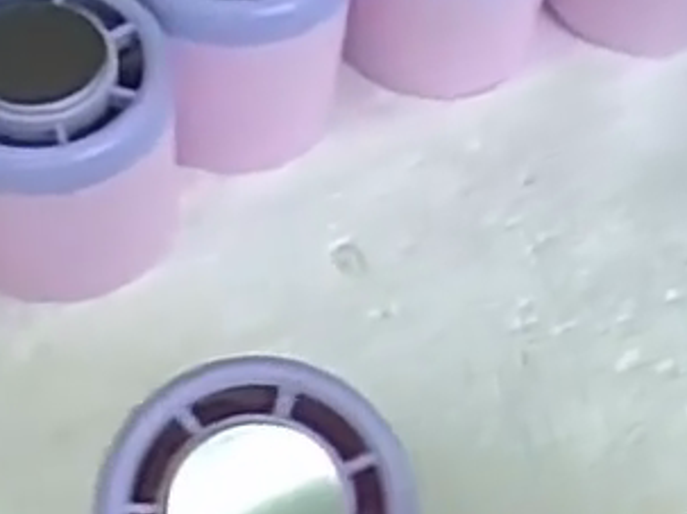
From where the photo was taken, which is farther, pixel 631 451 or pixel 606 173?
pixel 606 173

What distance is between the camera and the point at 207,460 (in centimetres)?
23.9

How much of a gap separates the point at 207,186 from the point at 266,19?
0.048 meters

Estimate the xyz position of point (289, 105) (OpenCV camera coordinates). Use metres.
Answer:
(-0.013, -0.037, 0.336)

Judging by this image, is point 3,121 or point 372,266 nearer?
point 3,121

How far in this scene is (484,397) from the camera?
315 mm

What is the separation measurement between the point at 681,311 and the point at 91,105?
5.85 inches

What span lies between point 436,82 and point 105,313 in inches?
4.33

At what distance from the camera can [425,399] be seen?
12.30 inches

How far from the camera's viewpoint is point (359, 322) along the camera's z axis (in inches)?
12.75

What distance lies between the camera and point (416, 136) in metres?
0.358

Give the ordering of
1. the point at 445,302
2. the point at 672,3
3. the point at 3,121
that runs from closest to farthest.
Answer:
the point at 3,121 → the point at 445,302 → the point at 672,3

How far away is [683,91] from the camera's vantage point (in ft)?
1.206

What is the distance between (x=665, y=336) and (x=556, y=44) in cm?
9.4

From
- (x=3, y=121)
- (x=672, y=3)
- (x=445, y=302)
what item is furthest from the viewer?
(x=672, y=3)

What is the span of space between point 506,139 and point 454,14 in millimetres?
38

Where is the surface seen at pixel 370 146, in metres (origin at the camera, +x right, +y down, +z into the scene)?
(0.007, -0.029, 0.354)

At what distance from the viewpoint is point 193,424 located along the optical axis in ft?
0.792

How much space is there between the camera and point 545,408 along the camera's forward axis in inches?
12.41

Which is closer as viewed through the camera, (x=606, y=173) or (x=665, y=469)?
(x=665, y=469)

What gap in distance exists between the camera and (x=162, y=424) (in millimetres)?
241

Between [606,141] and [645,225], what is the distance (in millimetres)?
27

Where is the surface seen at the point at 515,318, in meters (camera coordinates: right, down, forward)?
(0.041, 0.015, 0.327)
